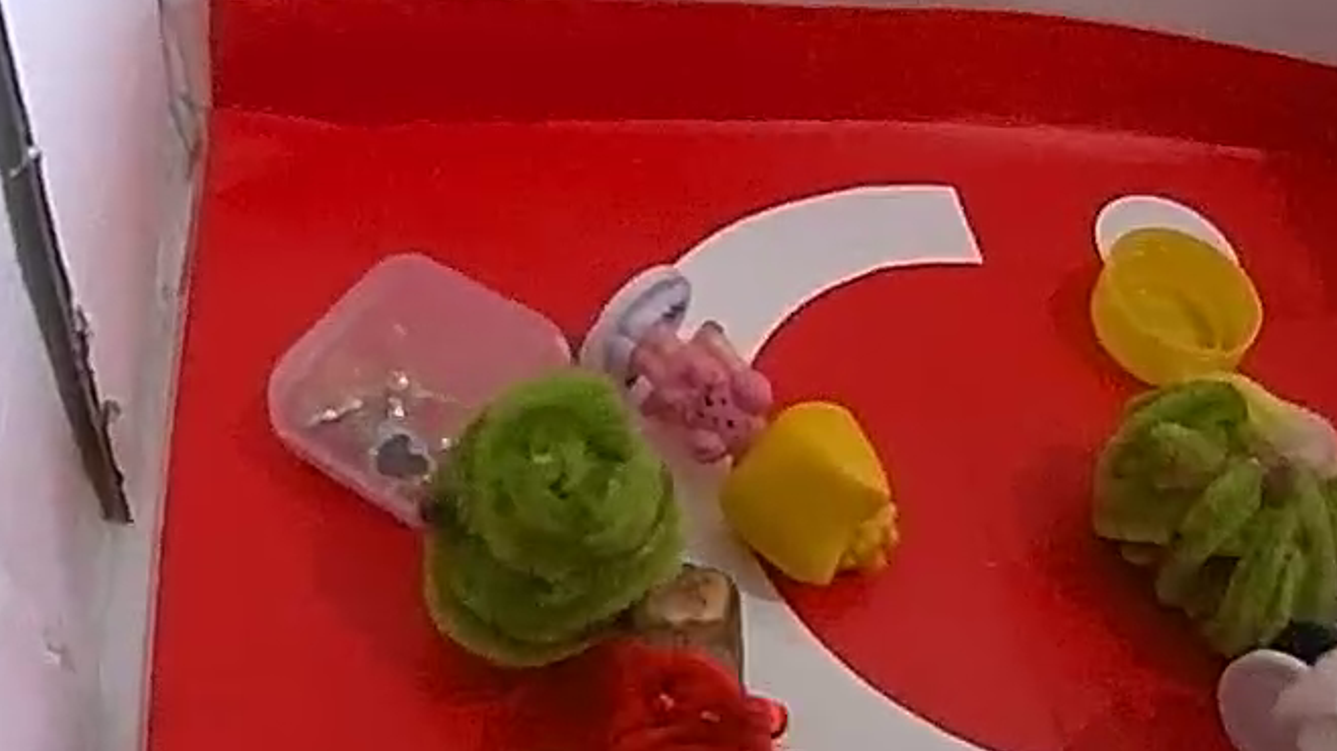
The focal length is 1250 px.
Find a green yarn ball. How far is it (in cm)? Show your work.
Position in the image: (554, 516)
Edge pixels: (426, 594), (655, 450)
Apparent size = √((655 − 426)² + (594 − 450)²) = 271 px
True size ≈ 3.1 cm
Distance from the camera = focal length × true size / apparent size = 1250 × 3.1 / 271 = 14.3 cm
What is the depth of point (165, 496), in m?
0.16
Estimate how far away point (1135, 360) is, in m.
0.20
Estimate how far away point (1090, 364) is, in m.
0.21
